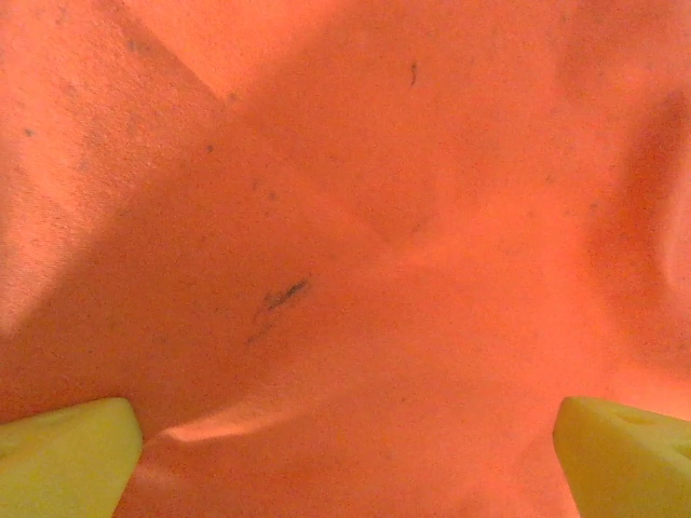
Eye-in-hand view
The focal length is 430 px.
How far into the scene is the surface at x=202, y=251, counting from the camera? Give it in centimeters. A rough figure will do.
9cm
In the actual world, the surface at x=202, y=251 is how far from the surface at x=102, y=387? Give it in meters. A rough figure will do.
0.03m
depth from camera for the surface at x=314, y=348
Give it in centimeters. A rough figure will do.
11cm
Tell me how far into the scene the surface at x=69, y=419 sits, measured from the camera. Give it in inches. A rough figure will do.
3in
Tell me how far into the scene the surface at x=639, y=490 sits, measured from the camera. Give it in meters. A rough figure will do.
0.07m
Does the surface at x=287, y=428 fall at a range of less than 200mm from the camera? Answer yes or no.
Yes
